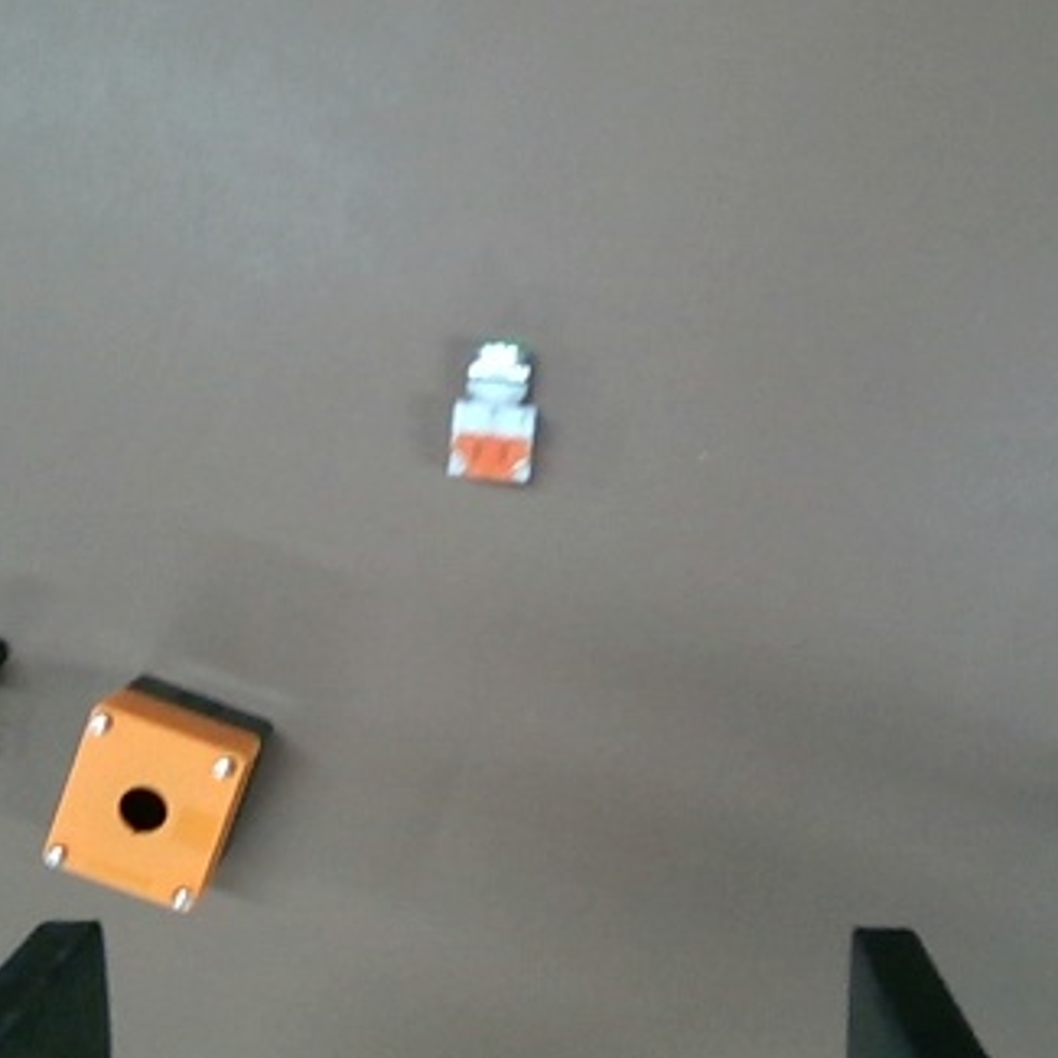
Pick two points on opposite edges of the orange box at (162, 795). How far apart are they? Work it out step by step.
True span ~ 7.5 cm
Edge pixels: (76, 762), (234, 823)
Apparent span = sqrt((234 - 76)**2 + (823 - 762)**2) = 169 px
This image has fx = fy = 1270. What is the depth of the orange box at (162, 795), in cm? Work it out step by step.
Depth = focal length * true span / apparent span = 1270 * 7.5 / 169 = 56.4 cm
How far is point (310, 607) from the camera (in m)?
0.614
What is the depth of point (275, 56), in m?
0.586
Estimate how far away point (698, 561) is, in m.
0.615
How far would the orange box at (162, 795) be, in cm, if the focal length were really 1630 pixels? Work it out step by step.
Depth = focal length * true span / apparent span = 1630 * 7.5 / 169 = 72.3 cm
